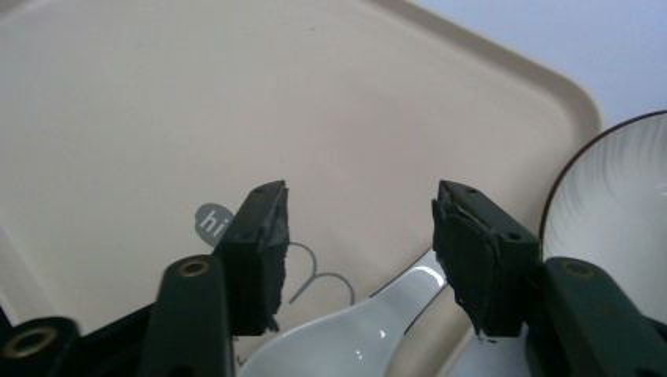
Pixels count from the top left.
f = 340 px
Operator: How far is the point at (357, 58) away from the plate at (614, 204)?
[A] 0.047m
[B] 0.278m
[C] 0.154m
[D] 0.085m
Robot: [C] 0.154m
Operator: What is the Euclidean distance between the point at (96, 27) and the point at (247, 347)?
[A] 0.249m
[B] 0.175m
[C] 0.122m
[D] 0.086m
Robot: [A] 0.249m
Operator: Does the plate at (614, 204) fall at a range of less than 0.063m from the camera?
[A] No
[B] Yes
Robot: [A] No
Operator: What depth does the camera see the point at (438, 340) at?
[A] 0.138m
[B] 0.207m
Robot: [A] 0.138m
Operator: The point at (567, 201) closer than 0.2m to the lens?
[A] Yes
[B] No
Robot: [A] Yes
